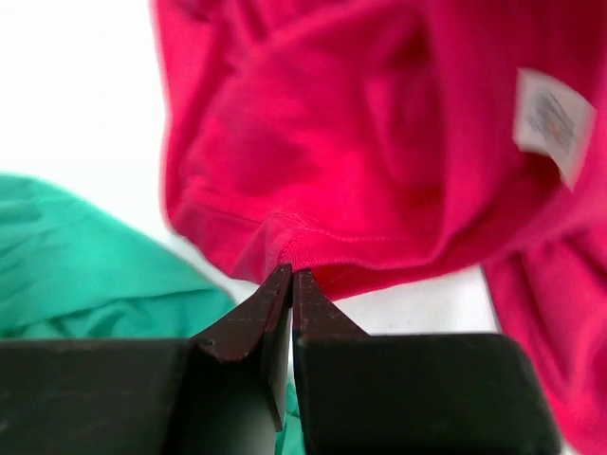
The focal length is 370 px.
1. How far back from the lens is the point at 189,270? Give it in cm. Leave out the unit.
22.5
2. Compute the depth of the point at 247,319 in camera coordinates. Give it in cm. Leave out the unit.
9.0
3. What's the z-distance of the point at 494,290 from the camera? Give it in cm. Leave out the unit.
18.1
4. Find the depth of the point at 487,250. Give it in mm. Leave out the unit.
152
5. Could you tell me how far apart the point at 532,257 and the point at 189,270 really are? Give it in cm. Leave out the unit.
18.3
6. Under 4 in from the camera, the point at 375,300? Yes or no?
no
